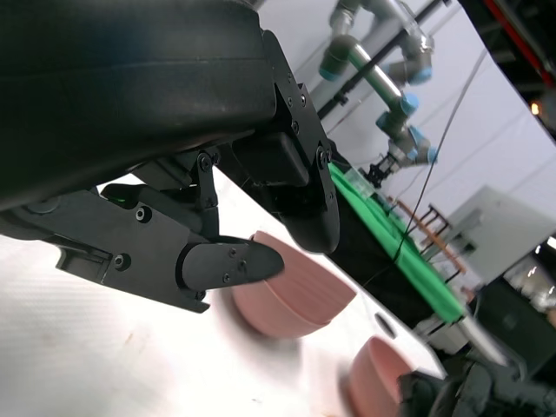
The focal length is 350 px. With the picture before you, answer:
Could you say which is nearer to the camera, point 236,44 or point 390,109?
point 236,44

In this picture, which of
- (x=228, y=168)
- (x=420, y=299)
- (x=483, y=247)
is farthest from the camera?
(x=483, y=247)

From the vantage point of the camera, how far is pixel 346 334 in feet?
1.685

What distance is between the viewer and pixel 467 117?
2174 millimetres

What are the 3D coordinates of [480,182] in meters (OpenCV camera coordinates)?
(1.319, -0.170, 2.278)

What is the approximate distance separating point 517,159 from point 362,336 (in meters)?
2.244

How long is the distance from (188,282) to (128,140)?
0.061m

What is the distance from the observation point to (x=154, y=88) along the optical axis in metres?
0.062

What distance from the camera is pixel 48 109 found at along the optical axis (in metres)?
0.052

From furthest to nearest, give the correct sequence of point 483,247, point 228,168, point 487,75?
point 487,75 → point 483,247 → point 228,168

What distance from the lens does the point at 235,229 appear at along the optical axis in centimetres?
48.8

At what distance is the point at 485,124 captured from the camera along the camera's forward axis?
2179 millimetres

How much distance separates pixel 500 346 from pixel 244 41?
181.5 centimetres

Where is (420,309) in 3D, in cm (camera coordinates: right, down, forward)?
(45.9, 33.9, 114.5)

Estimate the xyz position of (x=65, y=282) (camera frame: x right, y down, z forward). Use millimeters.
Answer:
(-140, 48, 220)

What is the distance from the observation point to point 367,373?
35.8 cm

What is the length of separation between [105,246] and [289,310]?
0.749 ft

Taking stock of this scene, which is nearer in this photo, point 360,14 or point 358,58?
point 358,58

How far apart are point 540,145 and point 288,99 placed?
2.694 meters

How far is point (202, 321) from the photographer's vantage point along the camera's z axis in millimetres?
293

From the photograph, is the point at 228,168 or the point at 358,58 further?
the point at 358,58

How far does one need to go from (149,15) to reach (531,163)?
8.985ft

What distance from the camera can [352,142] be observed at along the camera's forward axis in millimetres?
2119
